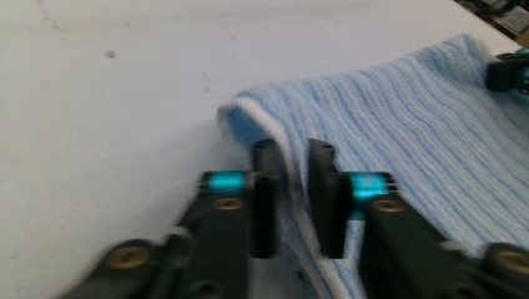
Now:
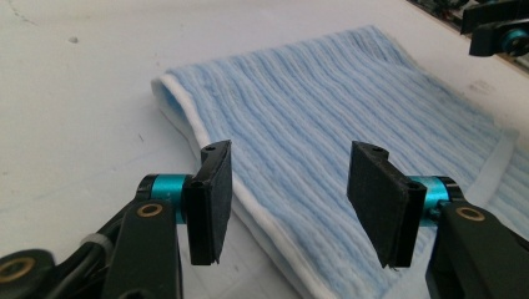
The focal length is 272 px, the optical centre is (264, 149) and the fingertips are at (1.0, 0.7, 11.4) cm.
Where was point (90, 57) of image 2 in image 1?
[129, 79]
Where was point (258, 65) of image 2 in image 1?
[334, 96]
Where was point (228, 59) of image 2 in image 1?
[301, 84]
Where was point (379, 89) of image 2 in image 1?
[472, 131]
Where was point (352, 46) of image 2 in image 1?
[433, 71]
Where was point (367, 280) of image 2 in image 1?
out of view
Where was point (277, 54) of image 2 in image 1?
[354, 82]
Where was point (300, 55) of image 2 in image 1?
[378, 84]
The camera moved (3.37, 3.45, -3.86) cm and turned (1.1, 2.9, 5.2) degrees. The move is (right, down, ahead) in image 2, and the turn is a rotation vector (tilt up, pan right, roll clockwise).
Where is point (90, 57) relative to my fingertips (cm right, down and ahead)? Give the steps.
Match in image 1: (129, 79)
Lens distortion: small
Without the rotation = (129, 79) rotated by (-1.1, -2.9, -5.2) degrees = (106, 96)
Disparity in y = 96 − 57 = 39 px
Pixels from centre = 96 − 149 = -53 px
Depth = (focal length × move down − pixels from centre × move ahead) / disparity = (272 × 3.45 − (-53) × (-3.86)) / 39 = (938.4 − 204.58) / 39 = 733.82 / 39 = 18.8 cm
Right of the camera ≈ -12.2 cm
Down from the camera ≈ -6.4 cm
From the fingertips = (right, down, depth) − fingertips = (-12.2, -6.4, 18.8) − (1.0, 0.7, 11.4) = (-13.2, -7.1, 7.4) cm
Would closing now pinch that exact spot? no
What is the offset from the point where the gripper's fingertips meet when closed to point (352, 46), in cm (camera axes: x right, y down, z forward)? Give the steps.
Match in image 1: (433, 71)
Lens distortion: small
Without the rotation = (433, 71) rotated by (-1.1, -2.9, -5.2) degrees = (406, 65)
Disparity in x = 406 − 352 = 54 px
Pixels from centre = 406 − 264 = 142 px
Depth = (focal length × move right − pixels from centre × move ahead) / disparity = (272 × 3.37 − 142 × (-3.86)) / 54 = (916.64 − (-548.12)) / 54 = 1464.76 / 54 = 27.1 cm
Right of the camera = (x − centre x) × depth / focal length = (352 − 264) × 27.1 / 272 = 8.8 cm
Down from the camera = (y − centre y) × depth / focal length = (46 − 149) × 27.1 / 272 = -10.3 cm
From the fingertips = (right, down, depth) − fingertips = (8.8, -10.3, 27.1) − (1.0, 0.7, 11.4) = (7.8, -11.0, 15.7) cm
Would closing now pinch that exact spot? no
